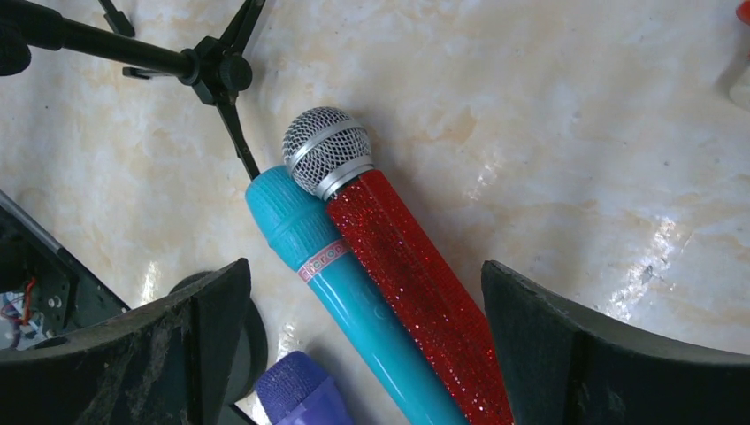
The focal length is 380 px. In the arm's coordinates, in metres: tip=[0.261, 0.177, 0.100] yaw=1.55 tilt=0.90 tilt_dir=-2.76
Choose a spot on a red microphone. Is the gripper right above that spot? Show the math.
Red microphone: at (326, 141)
Spot straight below the gripper: (415, 248)
Error right in the picture ≈ -0.043 m
Error up in the picture ≈ 0.056 m
Picture right, in the arm's axes = (cos(yaw), sin(yaw)) = (cos(1.55), sin(1.55)) = (0.021, 1.000)
Picture up, in the arm's axes = (-sin(yaw), cos(yaw)) = (-1.000, 0.021)
Move = error right × picture right + error up × picture up = -0.043 × (0.021, 1.000) + 0.056 × (-1.000, 0.021) = (-0.057, -0.042) m
New position = tip + move = (0.261, 0.177) + (-0.057, -0.042) = (0.204, 0.135) m
Length of the move = √((-0.057)² + (-0.042)²) = 0.071 m
Lined up (within 0.02 m)? 0.071 ≥ 0.02, so no
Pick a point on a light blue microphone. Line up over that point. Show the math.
Light blue microphone: at (303, 236)
Spot straight below the gripper: (415, 248)
Error right in the picture ≈ -0.065 m
Error up in the picture ≈ 0.004 m
Picture right, in the arm's axes = (cos(yaw), sin(yaw)) = (cos(1.55), sin(1.55)) = (0.021, 1.000)
Picture up, in the arm's axes = (-sin(yaw), cos(yaw)) = (-1.000, 0.021)
Move = error right × picture right + error up × picture up = -0.065 × (0.021, 1.000) + 0.004 × (-1.000, 0.021) = (-0.005, -0.065) m
New position = tip + move = (0.261, 0.177) + (-0.005, -0.065) = (0.256, 0.112) m
Length of the move = √((-0.005)² + (-0.065)²) = 0.065 m
Lined up before the move (within 0.02 m)? 0.065 ≥ 0.02, so no
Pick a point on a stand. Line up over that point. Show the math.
Stand: at (210, 66)
Spot straight below the gripper: (415, 248)
Error right in the picture ≈ -0.136 m
Error up in the picture ≈ 0.109 m
Picture right, in the arm's axes = (cos(yaw), sin(yaw)) = (cos(1.55), sin(1.55)) = (0.021, 1.000)
Picture up, in the arm's axes = (-sin(yaw), cos(yaw)) = (-1.000, 0.021)
Move = error right × picture right + error up × picture up = -0.136 × (0.021, 1.000) + 0.109 × (-1.000, 0.021) = (-0.112, -0.134) m
New position = tip + move = (0.261, 0.177) + (-0.112, -0.134) = (0.149, 0.043) m
Length of the move = √((-0.112)² + (-0.134)²) = 0.175 m
Lined up before the move (within 0.02 m)? 0.175 ≥ 0.02, so no
